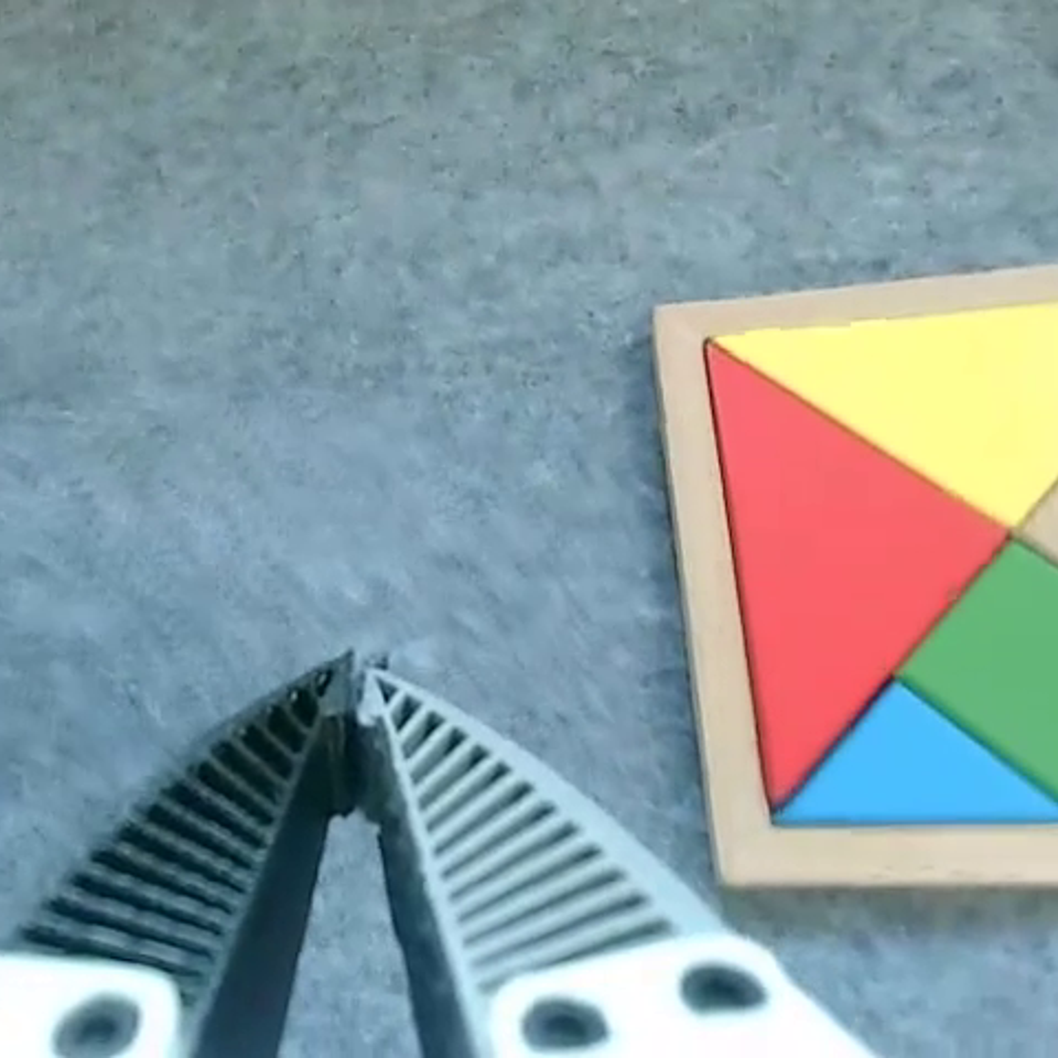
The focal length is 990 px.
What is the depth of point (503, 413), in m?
0.226
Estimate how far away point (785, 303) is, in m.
0.214
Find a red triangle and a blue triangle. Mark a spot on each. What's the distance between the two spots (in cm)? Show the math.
Red triangle: pixel (856, 552), depth ≈ 18.9 cm
Blue triangle: pixel (904, 765), depth ≈ 17.4 cm
Offset across the image ≈ 3.7 cm
Depth offset = 18.9 - 17.4 = 1.5 cm
Distance = sqrt(offset across the image^2 + depth offset^2) = sqrt(3.7^2 + 1.5^2) = 4.0 cm
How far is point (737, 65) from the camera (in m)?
0.254
